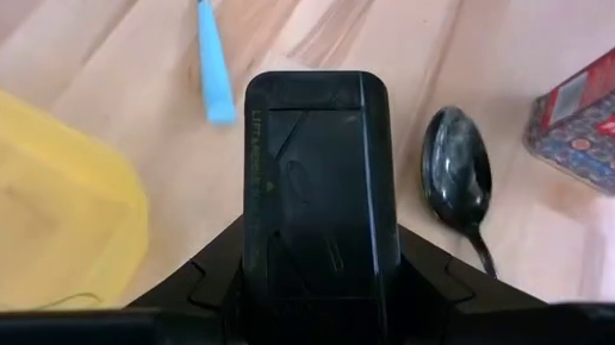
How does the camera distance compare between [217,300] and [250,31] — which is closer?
[217,300]

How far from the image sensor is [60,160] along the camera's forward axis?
0.190 metres

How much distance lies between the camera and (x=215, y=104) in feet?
0.649

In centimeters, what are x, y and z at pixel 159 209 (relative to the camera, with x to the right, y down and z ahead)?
(-7.5, 1.9, 19.1)

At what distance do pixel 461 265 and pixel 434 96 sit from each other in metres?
0.183

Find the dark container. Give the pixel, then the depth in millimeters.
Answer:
(315, 211), 77 millimeters

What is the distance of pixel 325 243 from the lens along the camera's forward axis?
0.246 feet

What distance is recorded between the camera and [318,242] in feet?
0.247

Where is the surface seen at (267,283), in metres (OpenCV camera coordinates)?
(-0.008, 0.021, 0.073)

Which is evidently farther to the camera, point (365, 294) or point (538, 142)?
point (538, 142)

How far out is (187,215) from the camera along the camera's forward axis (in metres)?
0.192

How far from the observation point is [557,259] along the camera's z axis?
0.218m

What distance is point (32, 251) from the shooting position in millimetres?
174

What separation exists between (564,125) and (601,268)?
80 mm

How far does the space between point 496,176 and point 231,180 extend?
15.0cm

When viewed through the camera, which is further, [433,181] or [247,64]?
[247,64]

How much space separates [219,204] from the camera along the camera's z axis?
19.7 centimetres

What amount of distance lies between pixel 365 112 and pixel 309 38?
175 mm
